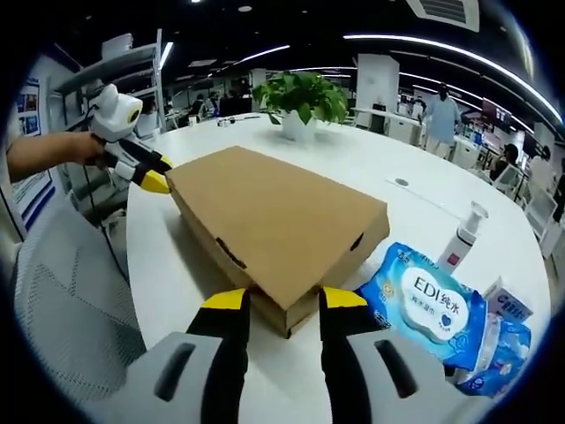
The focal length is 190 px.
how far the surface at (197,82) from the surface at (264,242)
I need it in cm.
694.8 centimetres.

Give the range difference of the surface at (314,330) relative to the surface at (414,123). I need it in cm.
-203.4 centimetres.

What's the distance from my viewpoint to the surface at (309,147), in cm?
62.5 centimetres.

